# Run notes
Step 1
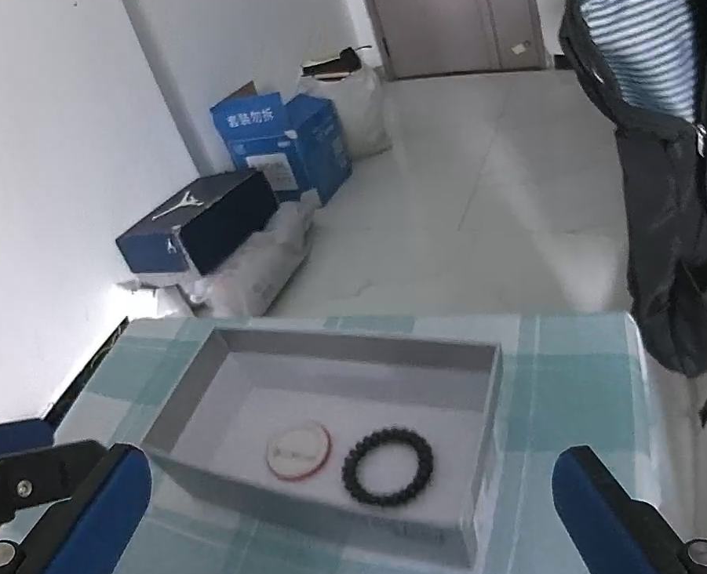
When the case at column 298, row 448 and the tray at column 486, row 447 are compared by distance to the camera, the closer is the tray.
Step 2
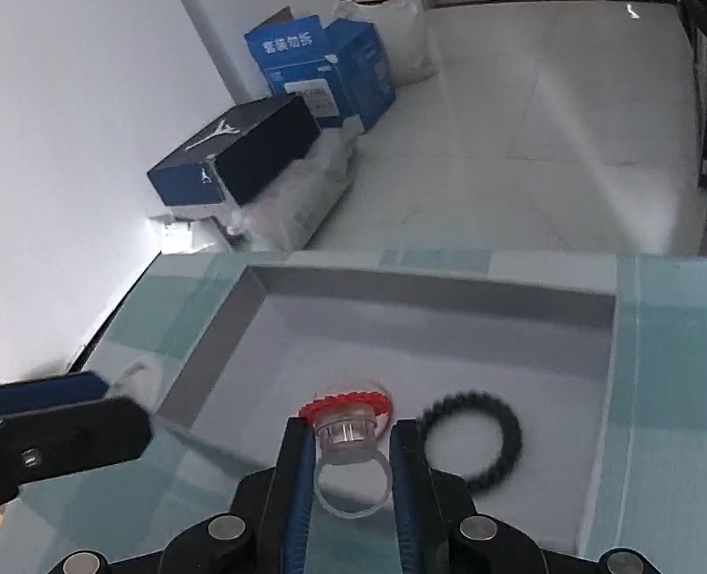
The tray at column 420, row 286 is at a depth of 20.9 cm.
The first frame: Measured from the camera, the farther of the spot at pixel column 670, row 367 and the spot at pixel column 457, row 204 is the spot at pixel column 457, row 204.
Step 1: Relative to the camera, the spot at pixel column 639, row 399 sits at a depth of 24.2 cm.
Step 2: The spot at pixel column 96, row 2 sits 86.4 cm from the camera.
